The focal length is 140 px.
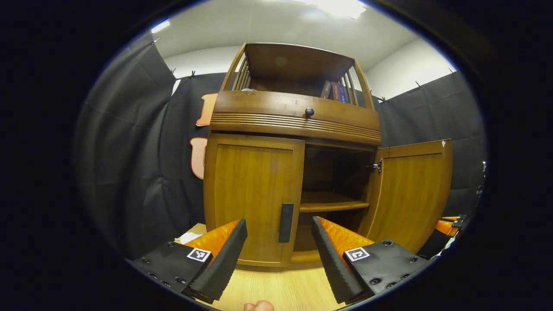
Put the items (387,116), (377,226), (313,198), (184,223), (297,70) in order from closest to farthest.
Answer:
(377,226), (313,198), (297,70), (184,223), (387,116)

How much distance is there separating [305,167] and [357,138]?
16.56 inches

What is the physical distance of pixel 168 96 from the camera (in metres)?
0.801

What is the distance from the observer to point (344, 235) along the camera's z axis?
0.299ft

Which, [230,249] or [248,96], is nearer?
[230,249]

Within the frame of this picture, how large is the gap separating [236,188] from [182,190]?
0.810m

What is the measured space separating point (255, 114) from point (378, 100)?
1469 millimetres

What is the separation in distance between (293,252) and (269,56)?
1116 millimetres

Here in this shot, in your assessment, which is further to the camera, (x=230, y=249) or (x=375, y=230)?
(x=375, y=230)

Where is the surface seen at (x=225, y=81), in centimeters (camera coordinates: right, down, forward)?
(-17.8, -30.3, 38.8)

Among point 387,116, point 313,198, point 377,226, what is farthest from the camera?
point 387,116

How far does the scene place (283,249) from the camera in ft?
1.177

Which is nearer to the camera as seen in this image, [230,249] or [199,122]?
[230,249]

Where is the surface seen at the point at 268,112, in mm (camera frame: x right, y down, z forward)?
(-24, -140, 360)

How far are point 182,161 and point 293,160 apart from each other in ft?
2.886

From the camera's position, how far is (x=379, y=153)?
0.383m

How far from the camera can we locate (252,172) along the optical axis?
0.366m

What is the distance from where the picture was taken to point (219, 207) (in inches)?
13.78

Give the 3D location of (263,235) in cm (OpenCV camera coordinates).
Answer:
(-4.1, 26.7, 35.7)

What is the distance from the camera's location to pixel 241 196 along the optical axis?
0.359 meters

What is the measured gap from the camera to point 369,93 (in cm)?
43.1

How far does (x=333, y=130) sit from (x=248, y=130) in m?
0.240

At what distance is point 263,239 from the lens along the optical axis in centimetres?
35.7
